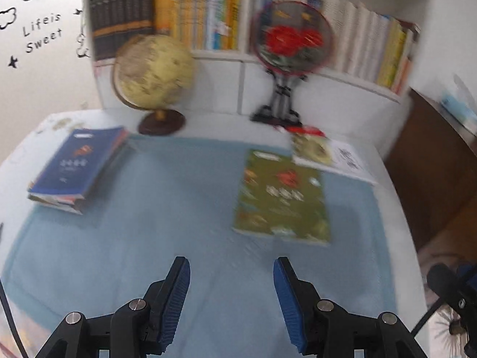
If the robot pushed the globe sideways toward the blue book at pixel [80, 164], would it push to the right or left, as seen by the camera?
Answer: left
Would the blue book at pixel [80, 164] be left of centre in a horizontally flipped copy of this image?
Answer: no
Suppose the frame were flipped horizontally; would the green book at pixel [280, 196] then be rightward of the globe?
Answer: no
